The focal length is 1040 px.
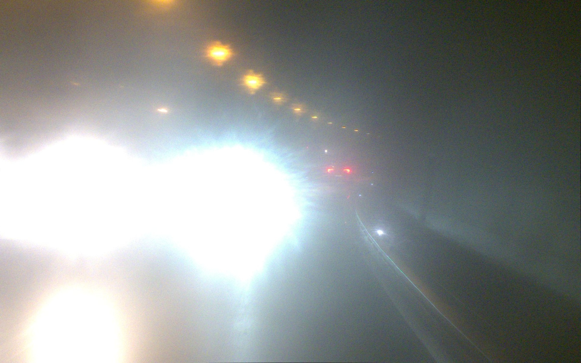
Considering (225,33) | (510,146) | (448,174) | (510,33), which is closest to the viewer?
(510,33)

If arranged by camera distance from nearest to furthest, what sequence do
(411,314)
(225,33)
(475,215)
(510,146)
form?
(411,314) < (510,146) < (475,215) < (225,33)

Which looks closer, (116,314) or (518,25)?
(518,25)

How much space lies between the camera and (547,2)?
11.6 meters

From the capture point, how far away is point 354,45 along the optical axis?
3025cm

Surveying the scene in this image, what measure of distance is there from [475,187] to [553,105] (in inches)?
227

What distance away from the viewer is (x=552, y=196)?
12.0 m

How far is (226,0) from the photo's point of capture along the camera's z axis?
22.4 m

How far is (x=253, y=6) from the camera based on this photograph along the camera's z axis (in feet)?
76.0

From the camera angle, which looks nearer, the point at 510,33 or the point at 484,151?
the point at 510,33

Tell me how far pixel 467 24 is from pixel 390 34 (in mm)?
10014

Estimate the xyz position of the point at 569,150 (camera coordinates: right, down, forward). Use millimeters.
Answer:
(3052, -297, 11250)

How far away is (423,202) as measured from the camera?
1033 inches

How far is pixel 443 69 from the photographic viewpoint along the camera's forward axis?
21428 mm

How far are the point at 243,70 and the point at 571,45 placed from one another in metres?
26.5

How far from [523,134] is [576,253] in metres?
3.61

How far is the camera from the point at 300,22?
25576 mm

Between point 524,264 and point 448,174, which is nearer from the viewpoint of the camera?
point 524,264

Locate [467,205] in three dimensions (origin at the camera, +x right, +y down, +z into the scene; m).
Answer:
(3.18, 0.50, 18.50)

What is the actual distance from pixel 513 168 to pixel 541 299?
3836 millimetres

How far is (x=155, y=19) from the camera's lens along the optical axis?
83.3 feet

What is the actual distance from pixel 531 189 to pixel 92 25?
15.4 m

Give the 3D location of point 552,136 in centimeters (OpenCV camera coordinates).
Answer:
(307, -48, 1208)
